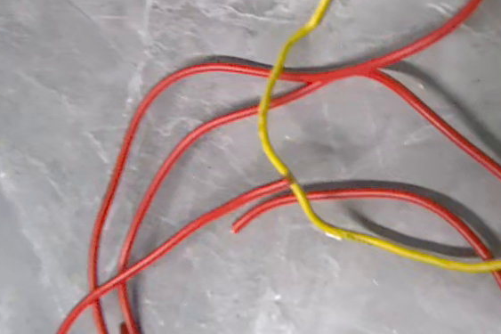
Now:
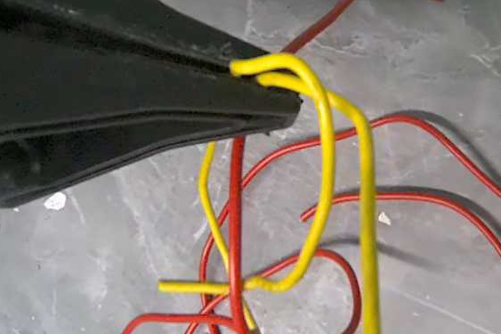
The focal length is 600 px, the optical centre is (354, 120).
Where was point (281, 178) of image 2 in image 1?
[201, 189]
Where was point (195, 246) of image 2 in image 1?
[107, 282]
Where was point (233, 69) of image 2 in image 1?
moved
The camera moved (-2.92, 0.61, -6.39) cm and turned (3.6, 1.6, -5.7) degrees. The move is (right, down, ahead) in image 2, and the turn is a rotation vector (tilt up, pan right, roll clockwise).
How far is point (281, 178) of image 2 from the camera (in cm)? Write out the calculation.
Same point in image 1: (201, 189)
Lens distortion: small
With the camera's turn undone = (201, 189) rotated by (-3.6, -1.6, 5.7) degrees = (174, 211)
Parallax in x = 174 − 281 = -107 px
Pixels from centre = 174 − 354 = -180 px
Depth = (focal length × move right − pixels from centre × move ahead) ÷ parallax = (600 × (-2.92) − (-180) × (-6.39)) ÷ (-107) = (-1752 − 1150.2) ÷ (-107) = -2902.2 ÷ (-107) = 27.1 cm
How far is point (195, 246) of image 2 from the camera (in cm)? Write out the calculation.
Same point in image 1: (107, 282)
Lens distortion: small, but non-square pixels can throw off triangulation
Estimated depth ≈ 28.1 cm
